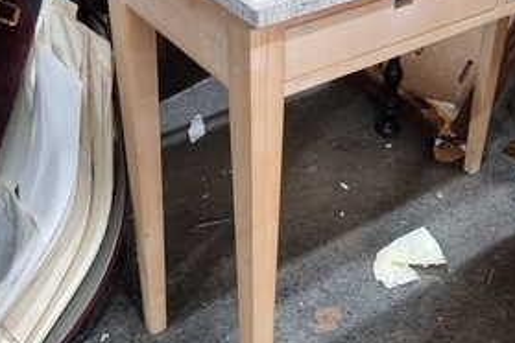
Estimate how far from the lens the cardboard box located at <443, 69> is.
8.7 feet.

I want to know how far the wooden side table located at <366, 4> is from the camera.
That's 5.5 feet.

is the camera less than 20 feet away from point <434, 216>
yep

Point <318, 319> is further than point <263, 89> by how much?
Around 1.9 feet, I think.

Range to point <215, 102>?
Around 8.9 feet.

